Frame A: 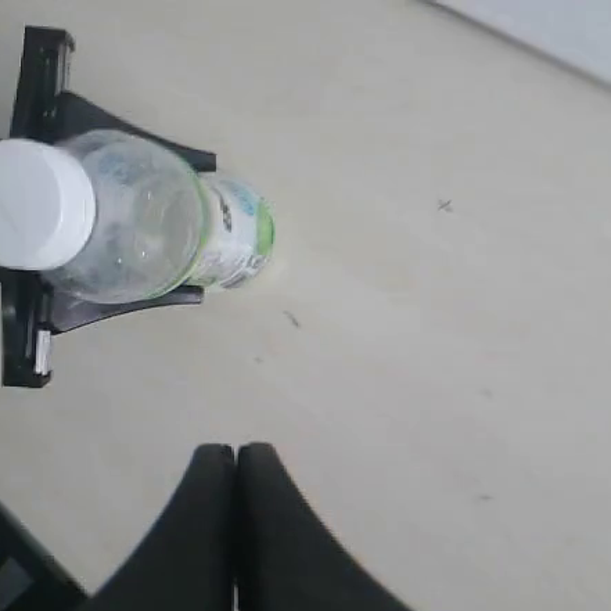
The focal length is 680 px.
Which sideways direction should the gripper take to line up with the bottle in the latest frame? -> Left
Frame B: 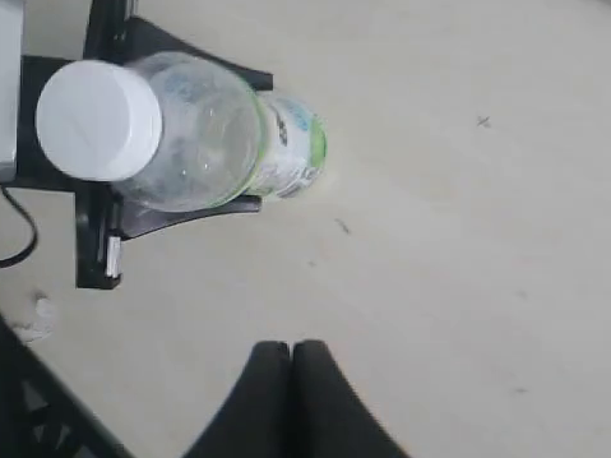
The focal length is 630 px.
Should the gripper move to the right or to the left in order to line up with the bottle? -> Left
